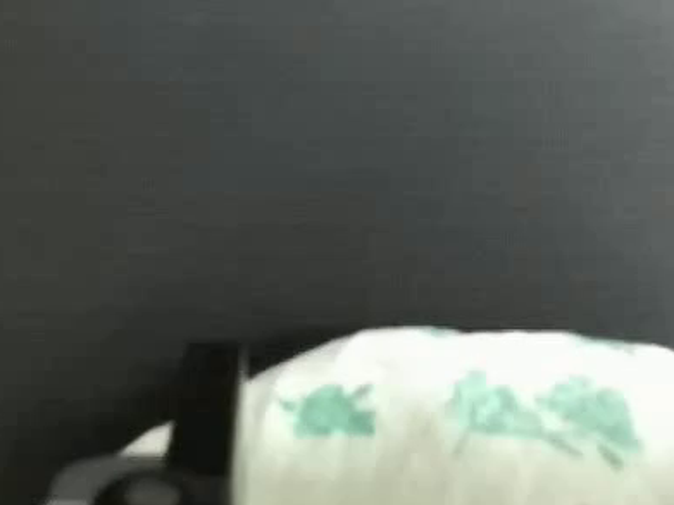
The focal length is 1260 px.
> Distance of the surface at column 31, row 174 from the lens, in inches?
7.7in
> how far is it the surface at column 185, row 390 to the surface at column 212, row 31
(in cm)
6.7cm
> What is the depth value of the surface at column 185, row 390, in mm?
144mm
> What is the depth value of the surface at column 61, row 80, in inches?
7.6in
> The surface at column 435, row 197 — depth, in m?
0.192m
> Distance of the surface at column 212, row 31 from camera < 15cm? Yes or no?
no
